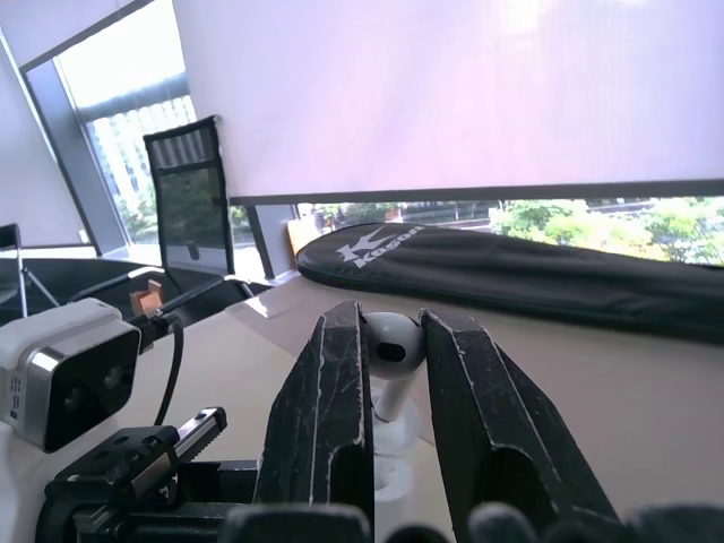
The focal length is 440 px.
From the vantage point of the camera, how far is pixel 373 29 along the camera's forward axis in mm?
883

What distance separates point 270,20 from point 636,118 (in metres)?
0.822

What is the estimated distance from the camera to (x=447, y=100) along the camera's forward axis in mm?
852

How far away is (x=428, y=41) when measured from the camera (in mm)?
826

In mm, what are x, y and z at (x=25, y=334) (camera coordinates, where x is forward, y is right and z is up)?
(148, -115, -20)

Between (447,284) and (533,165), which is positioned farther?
(533,165)

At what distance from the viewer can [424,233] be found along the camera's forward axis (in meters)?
0.681

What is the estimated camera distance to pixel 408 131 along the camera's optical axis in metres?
0.934

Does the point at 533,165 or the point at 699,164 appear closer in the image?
the point at 699,164

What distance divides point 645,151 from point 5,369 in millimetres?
785

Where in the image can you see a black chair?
(187, 191)

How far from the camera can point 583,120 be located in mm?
710

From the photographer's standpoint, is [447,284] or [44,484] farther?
[447,284]

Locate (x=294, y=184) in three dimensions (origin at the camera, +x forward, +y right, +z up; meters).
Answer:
(1.213, -0.191, 0.245)

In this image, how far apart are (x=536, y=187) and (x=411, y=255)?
340 millimetres

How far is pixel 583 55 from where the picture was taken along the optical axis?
2.210 ft

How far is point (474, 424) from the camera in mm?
64

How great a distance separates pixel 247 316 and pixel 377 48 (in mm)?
617
